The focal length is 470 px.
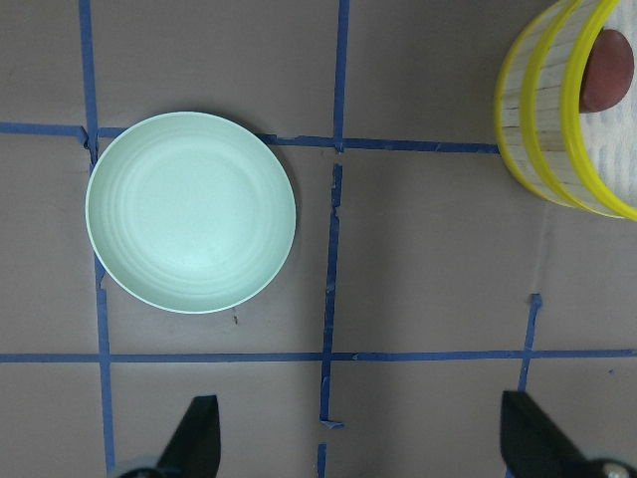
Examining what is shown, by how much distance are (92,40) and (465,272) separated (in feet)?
1.46

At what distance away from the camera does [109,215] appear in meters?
0.45

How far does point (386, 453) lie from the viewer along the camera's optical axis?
1.906 ft

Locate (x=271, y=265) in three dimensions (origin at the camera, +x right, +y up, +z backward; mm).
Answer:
(-57, -28, -477)

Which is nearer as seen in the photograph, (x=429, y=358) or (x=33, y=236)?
(x=33, y=236)

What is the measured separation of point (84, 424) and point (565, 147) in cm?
57.0

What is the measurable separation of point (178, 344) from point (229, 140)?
0.23m

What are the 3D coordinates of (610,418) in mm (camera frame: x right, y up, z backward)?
(370, -235, -604)

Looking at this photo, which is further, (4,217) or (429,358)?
(429,358)

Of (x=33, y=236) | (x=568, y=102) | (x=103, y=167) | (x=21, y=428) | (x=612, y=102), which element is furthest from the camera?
(x=21, y=428)

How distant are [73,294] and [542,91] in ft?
1.60

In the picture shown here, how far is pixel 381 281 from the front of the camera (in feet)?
1.71

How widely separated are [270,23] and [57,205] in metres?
0.28

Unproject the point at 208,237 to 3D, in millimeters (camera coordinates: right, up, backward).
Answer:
(-121, 1, -477)

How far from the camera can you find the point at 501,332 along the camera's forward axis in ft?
1.81

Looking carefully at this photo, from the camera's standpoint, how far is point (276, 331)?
1.717ft

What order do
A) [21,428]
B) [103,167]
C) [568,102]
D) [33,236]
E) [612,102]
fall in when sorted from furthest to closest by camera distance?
[21,428]
[33,236]
[103,167]
[612,102]
[568,102]

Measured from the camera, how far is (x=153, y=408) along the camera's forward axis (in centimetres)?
53.2

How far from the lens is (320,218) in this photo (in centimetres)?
49.4

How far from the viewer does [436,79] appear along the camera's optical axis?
0.47m

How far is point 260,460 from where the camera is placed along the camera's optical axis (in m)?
0.56

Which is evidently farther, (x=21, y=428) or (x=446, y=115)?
(x=21, y=428)

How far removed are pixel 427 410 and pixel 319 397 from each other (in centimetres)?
13.5
